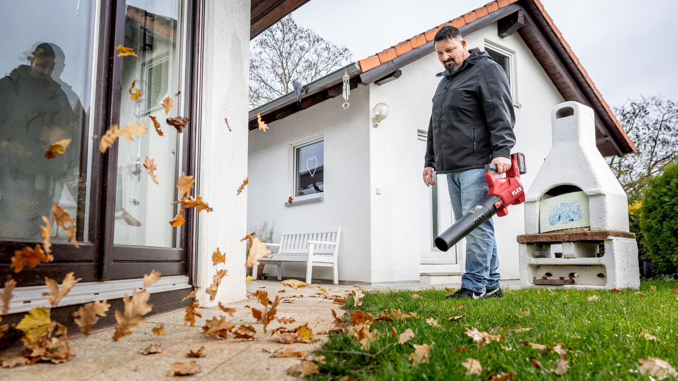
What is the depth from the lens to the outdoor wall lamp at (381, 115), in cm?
591.0
